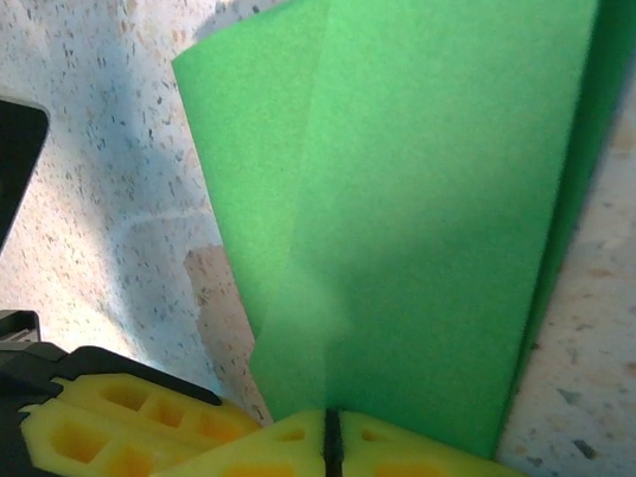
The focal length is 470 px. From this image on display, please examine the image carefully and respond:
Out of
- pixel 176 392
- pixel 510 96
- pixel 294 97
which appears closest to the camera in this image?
pixel 510 96

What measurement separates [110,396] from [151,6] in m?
0.088

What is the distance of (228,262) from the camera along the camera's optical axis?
107mm

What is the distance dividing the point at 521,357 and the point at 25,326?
5.68 inches

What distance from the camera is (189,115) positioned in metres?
0.098

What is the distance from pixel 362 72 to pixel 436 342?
0.039m

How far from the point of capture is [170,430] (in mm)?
101

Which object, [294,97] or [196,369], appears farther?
[196,369]

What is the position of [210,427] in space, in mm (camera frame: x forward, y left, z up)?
(111, 26, -46)

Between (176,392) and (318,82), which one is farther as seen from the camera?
(176,392)

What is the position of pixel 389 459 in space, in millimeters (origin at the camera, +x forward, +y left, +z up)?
(68, -11, -34)

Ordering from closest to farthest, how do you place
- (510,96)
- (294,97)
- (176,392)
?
1. (510,96)
2. (294,97)
3. (176,392)

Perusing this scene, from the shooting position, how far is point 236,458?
69 millimetres

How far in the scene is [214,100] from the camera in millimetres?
90

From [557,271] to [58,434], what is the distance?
0.303 ft

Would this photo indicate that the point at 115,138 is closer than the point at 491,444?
No

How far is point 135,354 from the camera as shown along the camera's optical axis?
6.71 inches

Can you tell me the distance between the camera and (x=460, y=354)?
2.52 inches

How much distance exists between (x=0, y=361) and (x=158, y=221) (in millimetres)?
49

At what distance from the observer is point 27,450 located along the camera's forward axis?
8.1 centimetres

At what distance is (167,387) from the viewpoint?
11.8 centimetres

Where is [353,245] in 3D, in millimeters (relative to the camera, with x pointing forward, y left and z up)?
(72, -5, -1)

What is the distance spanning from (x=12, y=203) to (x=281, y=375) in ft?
0.235
